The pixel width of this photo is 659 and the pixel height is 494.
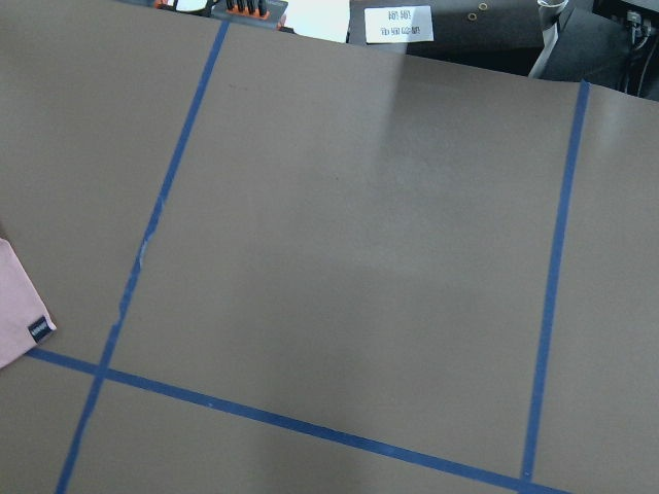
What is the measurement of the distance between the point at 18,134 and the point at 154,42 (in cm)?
18.4

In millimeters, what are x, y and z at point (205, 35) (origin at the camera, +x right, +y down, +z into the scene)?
(-144, -242, 548)

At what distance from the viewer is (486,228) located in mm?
474

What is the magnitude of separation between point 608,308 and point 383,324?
21.2cm

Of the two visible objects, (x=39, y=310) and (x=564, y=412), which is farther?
(x=39, y=310)

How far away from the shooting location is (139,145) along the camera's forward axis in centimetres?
51.8

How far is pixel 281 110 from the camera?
1.703 feet

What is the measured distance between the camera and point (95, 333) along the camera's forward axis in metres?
0.468

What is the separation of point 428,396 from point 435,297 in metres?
0.092

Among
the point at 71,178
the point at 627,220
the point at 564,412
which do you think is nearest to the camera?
the point at 564,412

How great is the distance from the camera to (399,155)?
1.635 ft

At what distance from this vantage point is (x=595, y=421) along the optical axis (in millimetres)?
425

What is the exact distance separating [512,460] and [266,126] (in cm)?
40.5

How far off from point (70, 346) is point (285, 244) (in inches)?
9.15

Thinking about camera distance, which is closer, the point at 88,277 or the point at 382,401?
the point at 382,401

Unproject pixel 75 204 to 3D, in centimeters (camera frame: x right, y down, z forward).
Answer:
(-27.0, -4.4, 50.4)

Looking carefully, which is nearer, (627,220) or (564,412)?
(564,412)

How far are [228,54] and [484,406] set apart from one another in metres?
0.458

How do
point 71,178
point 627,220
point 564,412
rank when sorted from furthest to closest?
point 71,178 → point 627,220 → point 564,412

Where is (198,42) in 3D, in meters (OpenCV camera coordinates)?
(-0.152, -0.233, 0.547)

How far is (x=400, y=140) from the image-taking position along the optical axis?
0.503m

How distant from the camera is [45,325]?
47.2cm

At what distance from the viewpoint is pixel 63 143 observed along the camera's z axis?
52.3 centimetres
